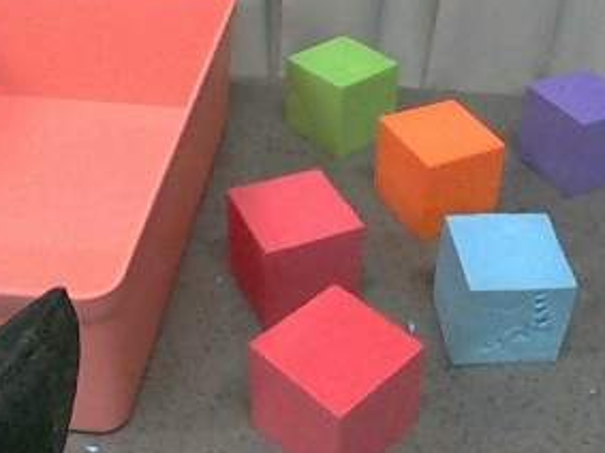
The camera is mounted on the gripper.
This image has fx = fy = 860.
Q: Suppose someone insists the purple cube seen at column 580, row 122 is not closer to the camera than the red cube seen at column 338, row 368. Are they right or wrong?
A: Right
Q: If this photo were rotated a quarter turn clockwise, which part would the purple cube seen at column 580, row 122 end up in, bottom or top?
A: Bottom
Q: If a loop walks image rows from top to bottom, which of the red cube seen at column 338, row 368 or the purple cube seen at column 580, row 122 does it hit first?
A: The purple cube
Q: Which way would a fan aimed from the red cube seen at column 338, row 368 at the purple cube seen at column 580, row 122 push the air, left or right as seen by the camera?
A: Right
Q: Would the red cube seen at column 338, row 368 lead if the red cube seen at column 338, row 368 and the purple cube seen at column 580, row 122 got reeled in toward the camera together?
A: Yes
